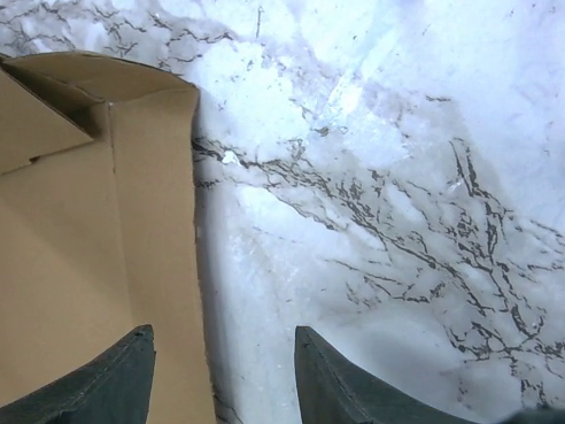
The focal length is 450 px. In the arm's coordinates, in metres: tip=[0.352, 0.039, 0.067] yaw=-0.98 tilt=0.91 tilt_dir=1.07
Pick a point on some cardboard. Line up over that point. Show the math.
Cardboard: at (44, 225)
Going straight down, the gripper lands at: (292, 311)
Gap right in the image ≈ -0.161 m
Gap up in the image ≈ 0.042 m
Image right, in the arm's axes = (cos(yaw), sin(yaw)) = (cos(-0.98), sin(-0.98)) = (0.557, -0.830)
Image up, in the arm's axes = (-sin(yaw), cos(yaw)) = (0.830, 0.557)
Move = gap right * image right + gap up * image up = -0.161 * (0.557, -0.830) + 0.042 * (0.830, 0.557) = (-0.055, 0.157) m
Goal = tip + move = (0.352, 0.039) + (-0.055, 0.157) = (0.297, 0.196) m
Length of the move = sqrt((-0.055)^2 + 0.157^2) = 0.166 m
Lined up before the move (within 0.02 m)? 0.166 >= 0.02, so no
